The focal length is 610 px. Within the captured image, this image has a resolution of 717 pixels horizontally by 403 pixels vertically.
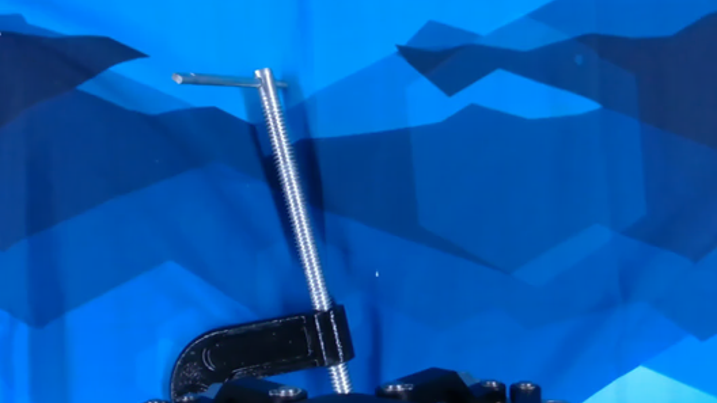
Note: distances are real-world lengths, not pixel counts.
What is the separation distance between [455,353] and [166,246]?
0.217 meters

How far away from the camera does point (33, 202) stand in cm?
41.8

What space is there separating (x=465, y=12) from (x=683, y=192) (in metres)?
0.201

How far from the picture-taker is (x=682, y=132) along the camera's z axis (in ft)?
1.458

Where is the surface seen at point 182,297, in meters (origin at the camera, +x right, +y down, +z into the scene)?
(-0.122, 0.067, 0.424)

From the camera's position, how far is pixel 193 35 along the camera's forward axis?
426mm

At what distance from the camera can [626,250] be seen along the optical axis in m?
0.442

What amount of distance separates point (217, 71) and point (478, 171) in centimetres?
19.6

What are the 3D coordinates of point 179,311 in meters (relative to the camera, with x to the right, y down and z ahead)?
(-0.124, 0.077, 0.424)

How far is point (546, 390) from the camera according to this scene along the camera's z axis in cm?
44.0

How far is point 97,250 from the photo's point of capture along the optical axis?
42.1cm

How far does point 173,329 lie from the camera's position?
16.68 inches

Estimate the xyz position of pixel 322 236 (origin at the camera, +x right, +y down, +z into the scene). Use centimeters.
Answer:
(-2.5, 2.5, 43.1)

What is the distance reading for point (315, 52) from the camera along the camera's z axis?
0.432 m

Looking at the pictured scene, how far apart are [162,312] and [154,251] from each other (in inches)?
1.69

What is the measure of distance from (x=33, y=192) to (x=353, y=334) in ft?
0.793

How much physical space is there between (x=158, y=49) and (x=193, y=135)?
64 mm

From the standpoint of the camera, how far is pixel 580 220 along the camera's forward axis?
44.1cm
